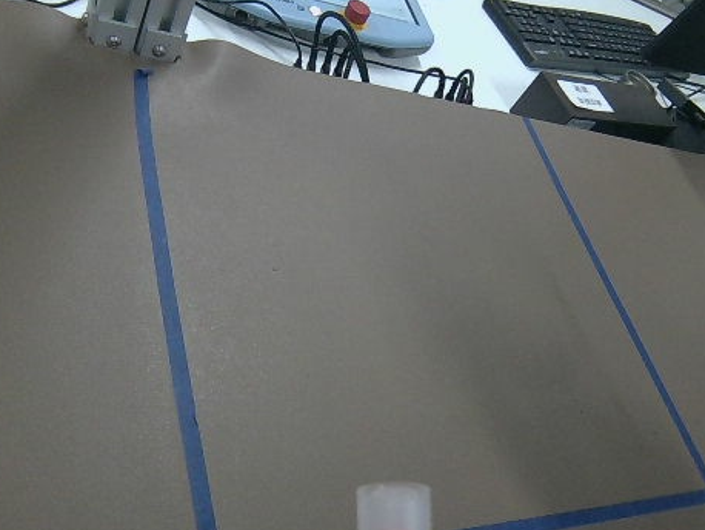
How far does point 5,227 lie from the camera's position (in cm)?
39.9

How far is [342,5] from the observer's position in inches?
33.89

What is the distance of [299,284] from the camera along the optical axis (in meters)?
0.47

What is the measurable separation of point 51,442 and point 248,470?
10.0 centimetres

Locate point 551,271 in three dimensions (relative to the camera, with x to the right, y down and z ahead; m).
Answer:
(0.168, 0.006, 0.605)

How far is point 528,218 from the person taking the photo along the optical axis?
0.64 metres

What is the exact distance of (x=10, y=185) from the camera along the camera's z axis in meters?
0.42

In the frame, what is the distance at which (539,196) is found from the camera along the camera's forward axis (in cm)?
66.5

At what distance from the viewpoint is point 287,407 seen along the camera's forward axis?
412 millimetres

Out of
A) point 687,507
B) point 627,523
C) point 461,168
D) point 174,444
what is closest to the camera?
point 174,444

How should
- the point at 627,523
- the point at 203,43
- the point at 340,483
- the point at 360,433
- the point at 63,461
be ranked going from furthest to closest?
the point at 203,43
the point at 627,523
the point at 360,433
the point at 340,483
the point at 63,461

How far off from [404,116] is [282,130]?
0.443 ft

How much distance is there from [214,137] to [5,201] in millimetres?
157

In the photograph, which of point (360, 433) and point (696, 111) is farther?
point (696, 111)

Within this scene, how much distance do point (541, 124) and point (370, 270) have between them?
1.100ft

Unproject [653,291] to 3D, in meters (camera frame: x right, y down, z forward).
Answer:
(0.276, 0.025, 0.658)

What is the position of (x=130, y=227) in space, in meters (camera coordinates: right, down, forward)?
(-0.136, -0.023, 0.437)

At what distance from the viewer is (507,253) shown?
23.30 inches

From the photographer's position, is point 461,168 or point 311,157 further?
point 461,168

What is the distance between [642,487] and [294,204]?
31.9cm

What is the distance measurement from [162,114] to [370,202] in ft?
0.54

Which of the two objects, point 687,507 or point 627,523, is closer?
point 627,523

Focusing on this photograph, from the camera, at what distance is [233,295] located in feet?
1.45
